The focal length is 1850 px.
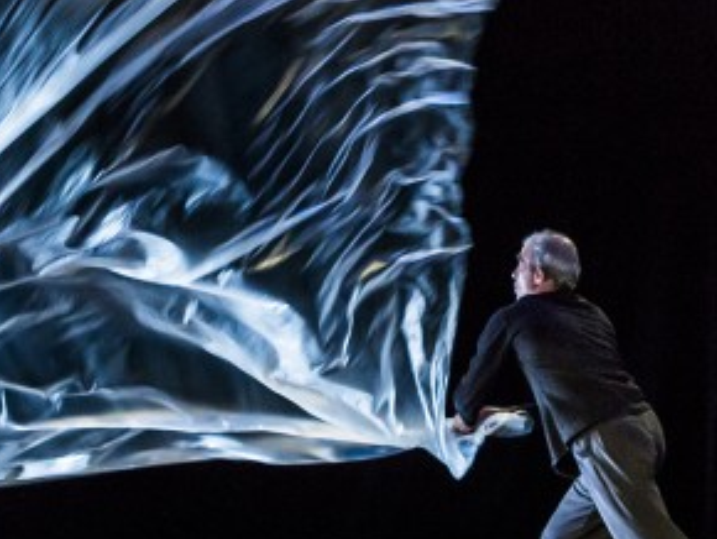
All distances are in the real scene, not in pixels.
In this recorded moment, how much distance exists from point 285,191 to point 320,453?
2.99ft

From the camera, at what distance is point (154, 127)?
5.55 meters

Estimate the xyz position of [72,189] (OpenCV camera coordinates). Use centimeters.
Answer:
(-82, -23, 545)

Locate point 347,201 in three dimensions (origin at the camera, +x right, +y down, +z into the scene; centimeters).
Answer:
(-3, -21, 576)

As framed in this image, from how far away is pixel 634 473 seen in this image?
5.73 meters

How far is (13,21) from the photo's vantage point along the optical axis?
507 cm

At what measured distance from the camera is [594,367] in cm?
577

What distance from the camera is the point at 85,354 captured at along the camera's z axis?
5.23m

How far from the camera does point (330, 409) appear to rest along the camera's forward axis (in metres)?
5.15

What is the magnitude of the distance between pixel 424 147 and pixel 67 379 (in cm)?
152

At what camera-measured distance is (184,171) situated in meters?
5.60

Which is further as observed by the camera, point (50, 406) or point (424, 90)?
point (424, 90)

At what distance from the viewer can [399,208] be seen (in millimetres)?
5907

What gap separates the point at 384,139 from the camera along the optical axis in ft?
19.6

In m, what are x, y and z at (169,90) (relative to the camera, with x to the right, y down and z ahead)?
(-0.56, -0.53, 5.59)

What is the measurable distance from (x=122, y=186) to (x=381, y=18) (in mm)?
1029

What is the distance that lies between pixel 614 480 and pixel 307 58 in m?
1.63

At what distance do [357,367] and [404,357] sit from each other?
188mm

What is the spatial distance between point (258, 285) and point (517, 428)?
0.88 meters
